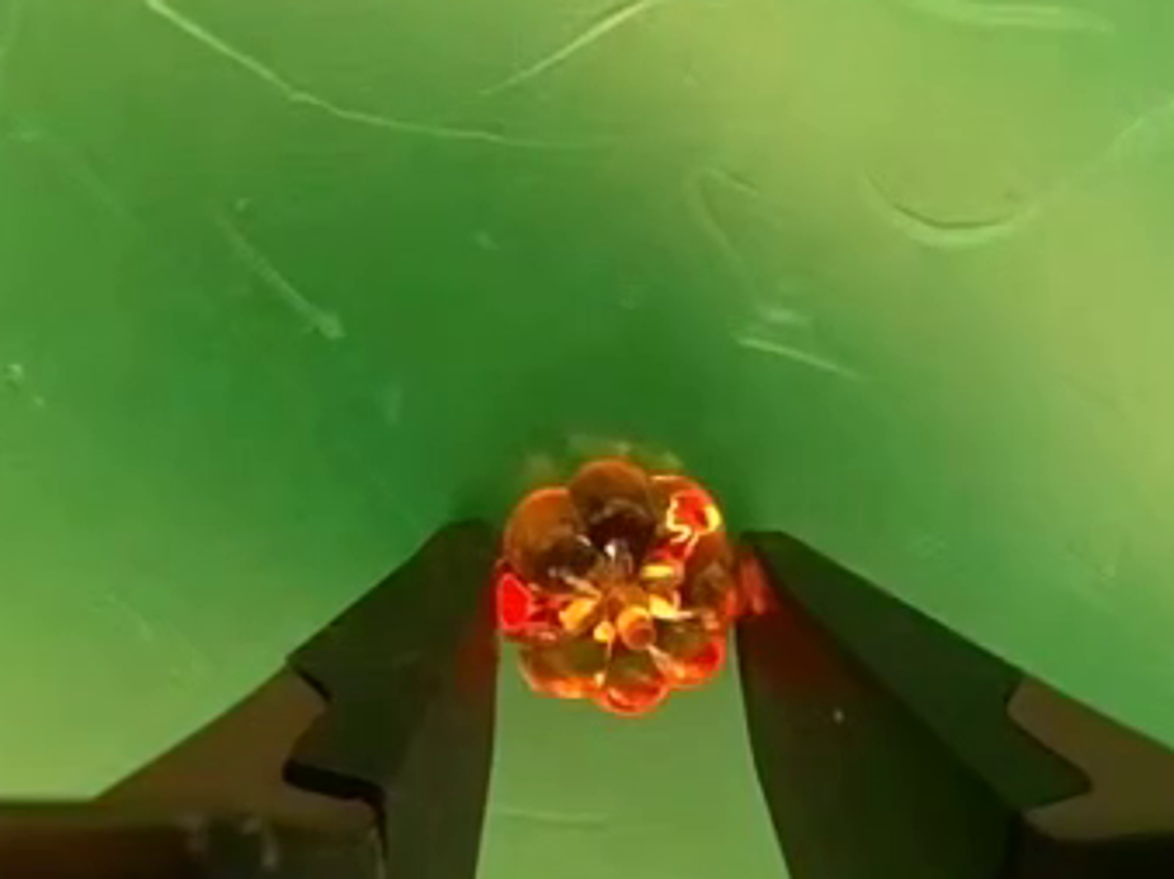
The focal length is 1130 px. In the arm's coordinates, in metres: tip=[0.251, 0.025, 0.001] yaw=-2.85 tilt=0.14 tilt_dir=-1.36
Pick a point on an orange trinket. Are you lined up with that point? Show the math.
Orange trinket: at (616, 585)
Going straight down, the gripper lands at: (626, 574)
Error right in the image ~ -0.002 m
Error up in the image ~ 0.004 m
Image right, in the arm's axes = (cos(yaw), sin(yaw)) = (cos(-2.85), sin(-2.85)) = (-0.958, -0.287)
Image up, in the arm's axes = (-sin(yaw), cos(yaw)) = (0.287, -0.958)
Move = error right * image right + error up * image up = -0.002 * (-0.958, -0.287) + 0.004 * (0.287, -0.958) = (0.003, -0.003) m
New position = tip + move = (0.251, 0.025) + (0.003, -0.003) = (0.254, 0.022) m
Distance to move = sqrt(0.003**2 + (-0.003)**2) = 0.004 m
Lined up (within 0.02 m)? 0.004 < 0.02, so yes
